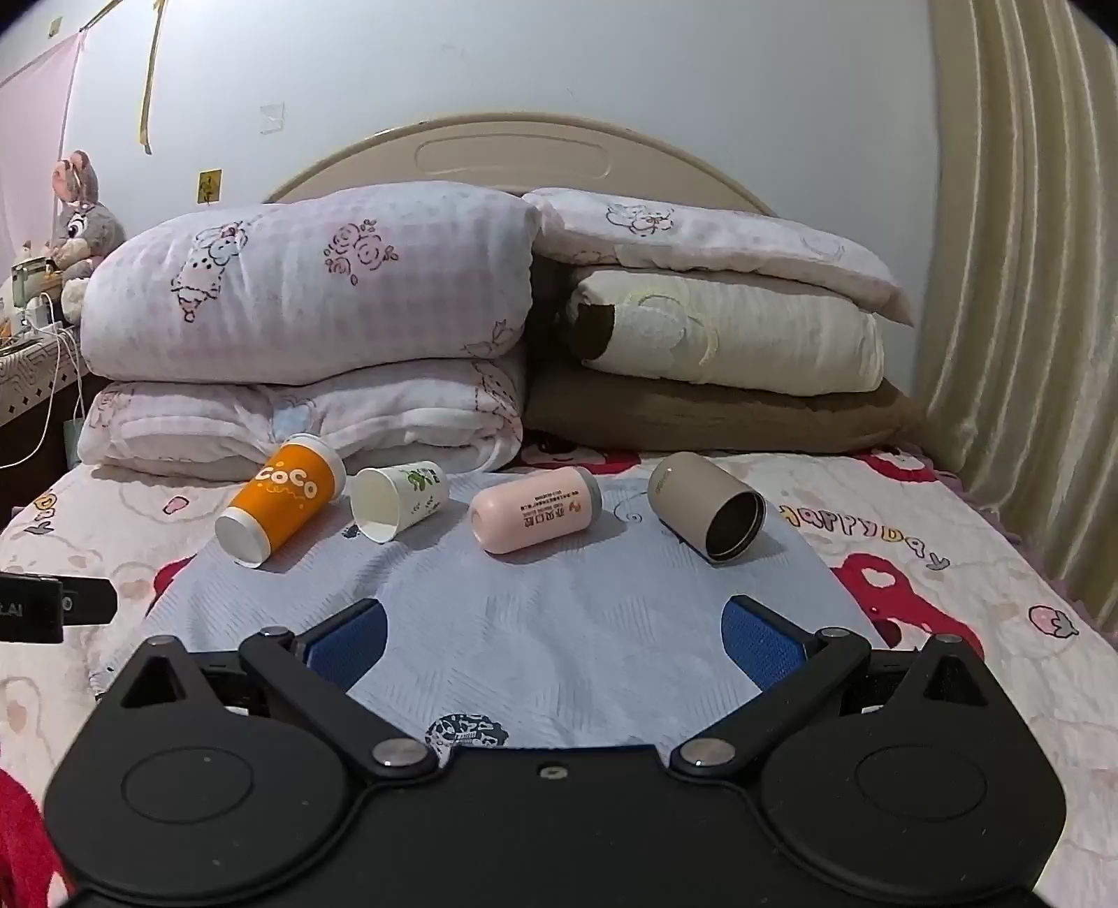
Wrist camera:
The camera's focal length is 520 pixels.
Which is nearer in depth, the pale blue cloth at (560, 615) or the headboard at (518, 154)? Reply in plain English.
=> Looking at the pale blue cloth at (560, 615) and the headboard at (518, 154), the camera sits closer to the pale blue cloth.
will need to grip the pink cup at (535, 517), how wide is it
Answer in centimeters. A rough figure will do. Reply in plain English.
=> Measured across, the pink cup at (535, 517) comes to 6 cm.
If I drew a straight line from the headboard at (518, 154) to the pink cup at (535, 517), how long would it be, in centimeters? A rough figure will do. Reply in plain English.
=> Taking depth into account, the headboard at (518, 154) and the pink cup at (535, 517) are 85 cm apart.
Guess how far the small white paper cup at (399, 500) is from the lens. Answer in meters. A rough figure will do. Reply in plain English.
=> The z-distance from the camera to the small white paper cup at (399, 500) is 0.46 m.
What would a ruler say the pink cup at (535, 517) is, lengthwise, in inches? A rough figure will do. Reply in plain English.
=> Physically, the pink cup at (535, 517) is about 5 in in length.
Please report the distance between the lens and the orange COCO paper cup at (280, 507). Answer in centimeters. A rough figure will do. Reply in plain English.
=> Measured from the camera, the orange COCO paper cup at (280, 507) is 43 cm away.
